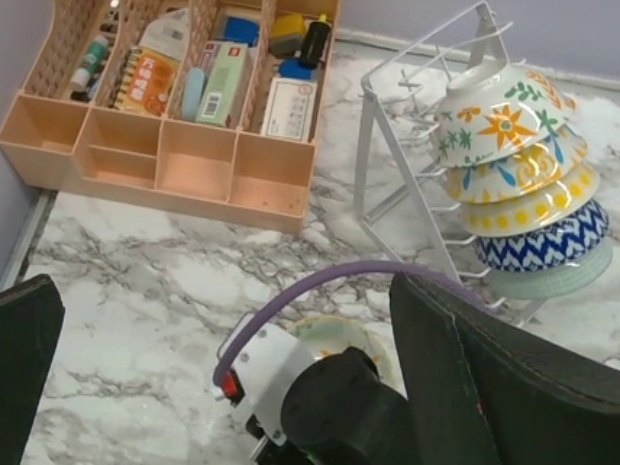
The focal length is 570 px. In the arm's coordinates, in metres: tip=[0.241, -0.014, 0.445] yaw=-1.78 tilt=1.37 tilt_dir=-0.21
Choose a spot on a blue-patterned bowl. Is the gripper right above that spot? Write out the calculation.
Blue-patterned bowl: at (548, 246)
Going straight down, the gripper lands at: (237, 454)
Error right in the image ≈ 0.262 m
Error up in the image ≈ 0.146 m
Image right, in the arm's axes = (cos(yaw), sin(yaw)) = (cos(-1.78), sin(-1.78)) = (-0.208, -0.978)
Image up, in the arm's axes = (-sin(yaw), cos(yaw)) = (0.978, -0.208)
Move = error right · image right + error up · image up = 0.262 · (-0.208, -0.978) + 0.146 · (0.978, -0.208) = (0.088, -0.287) m
Target = tip + move = (0.241, -0.014) + (0.088, -0.287) = (0.329, -0.301) m
Length of the move = √(0.088² + (-0.287)²) = 0.300 m
Lined up (within 0.02 m)? 0.300 ≥ 0.02, so no
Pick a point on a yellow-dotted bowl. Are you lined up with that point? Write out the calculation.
Yellow-dotted bowl: at (519, 215)
Going straight down, the gripper lands at: (237, 454)
Error right in the image ≈ 0.235 m
Error up in the image ≈ 0.166 m
Image right, in the arm's axes = (cos(yaw), sin(yaw)) = (cos(-1.78), sin(-1.78)) = (-0.208, -0.978)
Image up, in the arm's axes = (-sin(yaw), cos(yaw)) = (0.978, -0.208)
Move = error right · image right + error up · image up = 0.235 · (-0.208, -0.978) + 0.166 · (0.978, -0.208) = (0.113, -0.264) m
Target = tip + move = (0.241, -0.014) + (0.113, -0.264) = (0.354, -0.278) m
Length of the move = √(0.113² + (-0.264)²) = 0.287 m
Lined up (within 0.02 m)? 0.287 ≥ 0.02, so no
